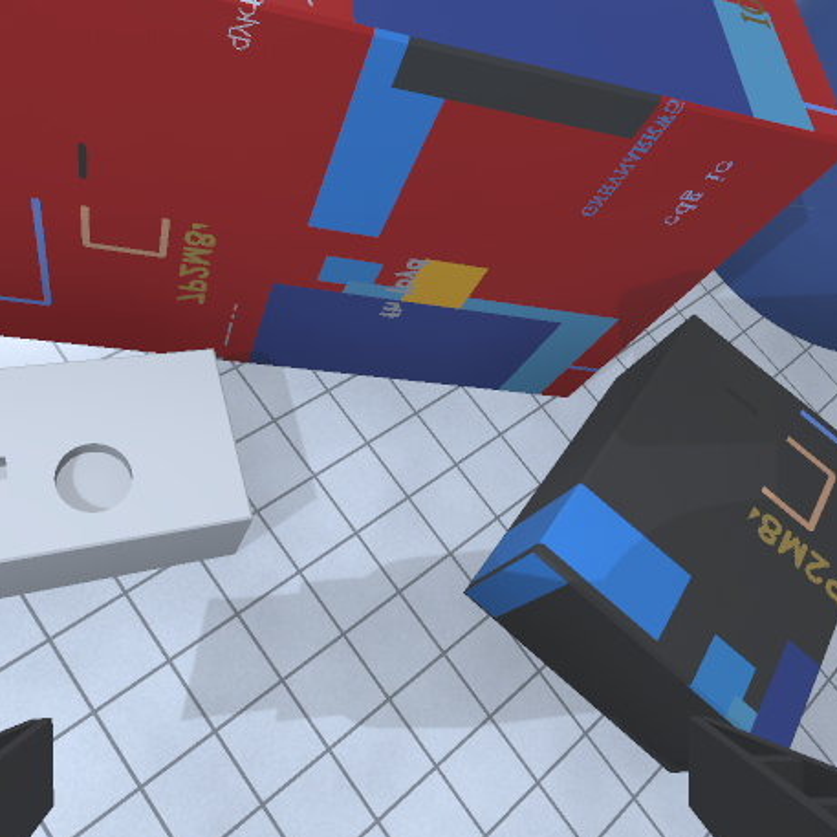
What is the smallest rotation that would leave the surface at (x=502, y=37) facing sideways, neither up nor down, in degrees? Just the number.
90
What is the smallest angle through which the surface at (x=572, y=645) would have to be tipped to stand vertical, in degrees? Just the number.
0
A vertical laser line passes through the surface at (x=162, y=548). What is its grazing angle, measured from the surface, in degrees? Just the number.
0
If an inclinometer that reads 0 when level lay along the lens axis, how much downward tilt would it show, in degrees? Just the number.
56
